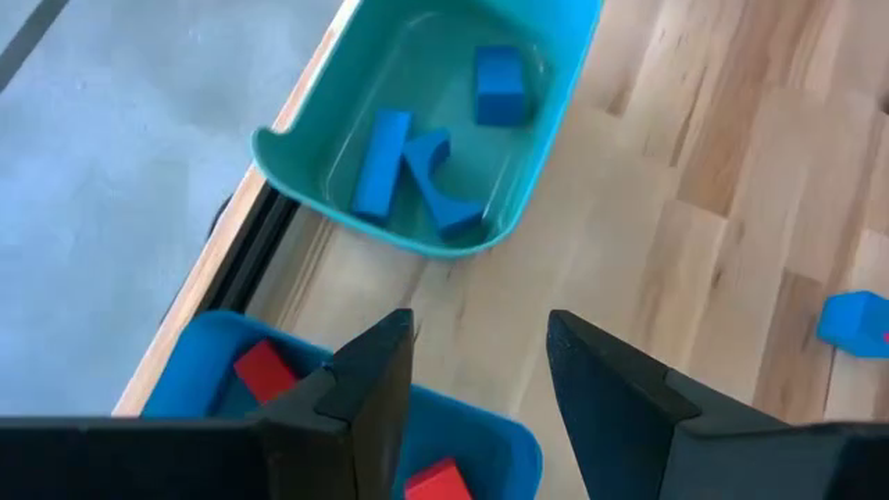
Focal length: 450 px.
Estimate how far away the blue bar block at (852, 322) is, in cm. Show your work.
Physical span: about 3.8 cm
Endpoints: (852, 292), (852, 353)
Apparent span = 353 - 292 = 61 px
Distance = focal length * physical span / apparent span = 450 * 3.8 / 61 = 28.0 cm
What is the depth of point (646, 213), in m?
0.304
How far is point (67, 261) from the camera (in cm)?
115.6
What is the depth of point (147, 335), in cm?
113.3
